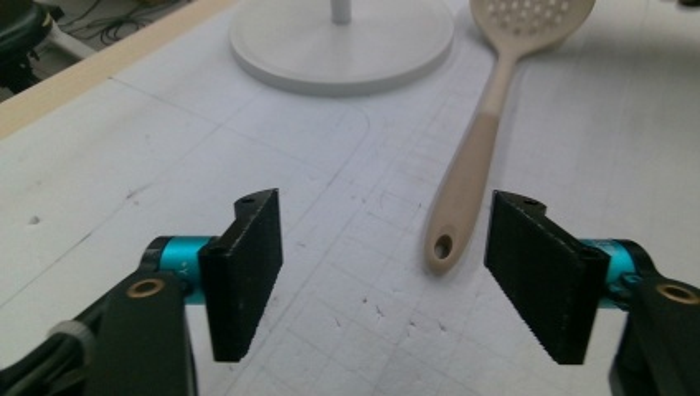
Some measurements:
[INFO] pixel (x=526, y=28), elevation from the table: 2 cm
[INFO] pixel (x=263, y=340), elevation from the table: 0 cm
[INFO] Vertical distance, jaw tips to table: 8 cm
